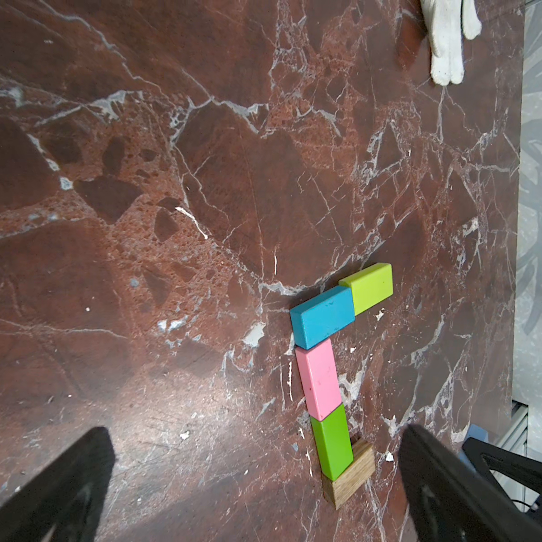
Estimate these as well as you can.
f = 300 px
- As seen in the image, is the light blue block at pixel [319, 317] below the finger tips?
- nope
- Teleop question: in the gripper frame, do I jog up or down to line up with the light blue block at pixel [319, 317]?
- down
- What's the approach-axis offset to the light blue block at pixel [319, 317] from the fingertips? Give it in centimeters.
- 14.1 centimeters
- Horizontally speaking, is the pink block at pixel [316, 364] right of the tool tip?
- yep
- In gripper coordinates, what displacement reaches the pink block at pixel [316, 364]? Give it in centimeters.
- 4.9 centimeters to the right, 8.8 centimeters down, 12.6 centimeters forward
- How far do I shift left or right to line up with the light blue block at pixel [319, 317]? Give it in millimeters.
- 51 millimeters to the right
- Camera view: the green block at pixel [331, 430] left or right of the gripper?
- right
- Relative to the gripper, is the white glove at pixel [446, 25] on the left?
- nope
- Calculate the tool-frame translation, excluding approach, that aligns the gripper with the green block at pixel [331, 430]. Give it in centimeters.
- 6.6 centimeters to the right, 14.8 centimeters down
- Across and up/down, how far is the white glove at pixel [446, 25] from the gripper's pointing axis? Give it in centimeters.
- 20.8 centimeters to the right, 16.2 centimeters up
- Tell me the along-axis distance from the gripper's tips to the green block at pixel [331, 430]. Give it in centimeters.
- 11.5 centimeters
